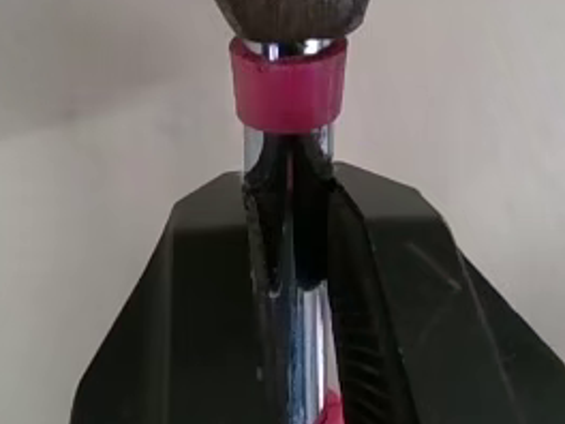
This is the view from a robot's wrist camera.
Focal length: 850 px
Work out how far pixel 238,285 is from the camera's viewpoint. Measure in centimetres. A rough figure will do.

8 cm

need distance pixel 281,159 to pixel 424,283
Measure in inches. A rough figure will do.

1 in

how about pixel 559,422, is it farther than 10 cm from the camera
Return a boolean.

false

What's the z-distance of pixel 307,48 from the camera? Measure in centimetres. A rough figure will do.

9 cm

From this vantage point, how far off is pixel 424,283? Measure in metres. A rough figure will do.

0.08 m

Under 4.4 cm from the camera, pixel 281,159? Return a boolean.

false

